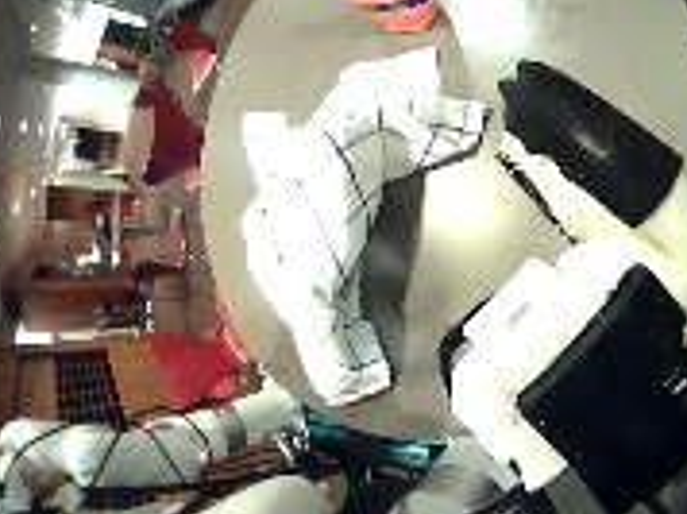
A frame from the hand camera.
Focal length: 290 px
distance camera the point at (137, 345)
No need to be exact. Reply in plain English. -> I'd say 387 cm.
What's the distance to the crumpled white cloth at (322, 210) from the camera position? No need to be exact. Reply in plain English. -> That's 26 cm.
